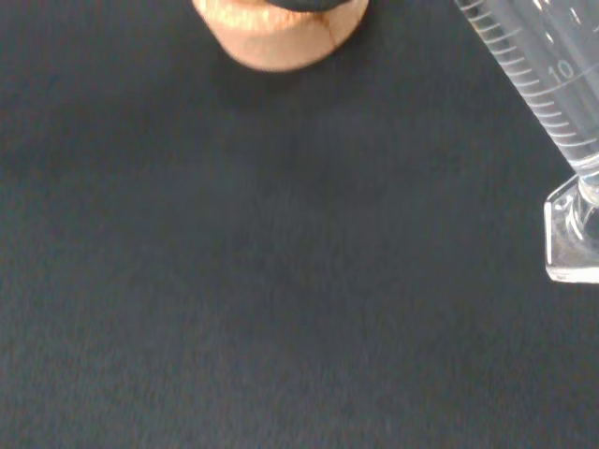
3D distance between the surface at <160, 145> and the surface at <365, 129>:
98 mm
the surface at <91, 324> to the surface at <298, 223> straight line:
102 mm
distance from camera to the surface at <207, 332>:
238 mm
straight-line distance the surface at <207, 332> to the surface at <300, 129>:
97 mm
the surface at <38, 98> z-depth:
300 mm
